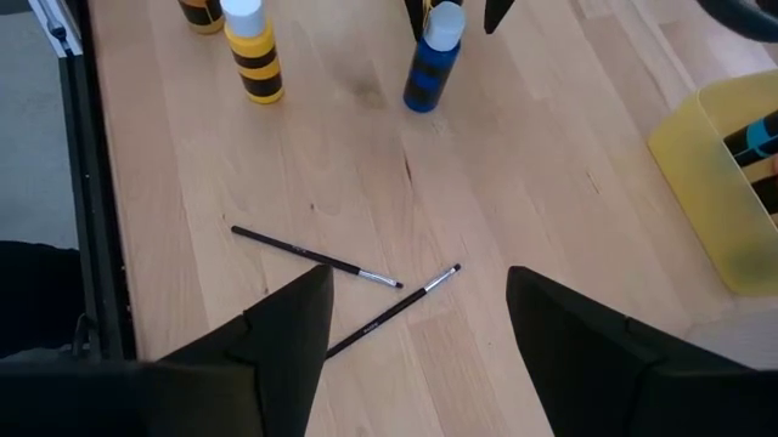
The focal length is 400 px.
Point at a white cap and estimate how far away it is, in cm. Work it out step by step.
Location: (444, 29)
Edges: (428, 22), (462, 30)
Span in pixels = sqrt((462 - 428)**2 + (30 - 22)**2) = 35 px
Physical span ~ 2.5 cm
Distance = focal length * physical span / span in pixels = 400 * 2.5 / 35 = 28.6 cm
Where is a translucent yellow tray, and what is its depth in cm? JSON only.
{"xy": [733, 223], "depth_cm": 32.1}
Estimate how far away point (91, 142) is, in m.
0.317
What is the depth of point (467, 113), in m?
0.372
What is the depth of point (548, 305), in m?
0.083
